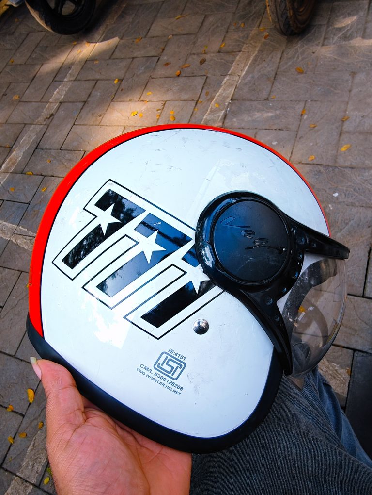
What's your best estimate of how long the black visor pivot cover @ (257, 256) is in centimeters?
14.3 cm

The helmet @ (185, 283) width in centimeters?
25.2 cm

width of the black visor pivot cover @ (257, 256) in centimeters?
8.5 cm

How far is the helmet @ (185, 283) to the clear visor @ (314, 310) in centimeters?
11.2 cm

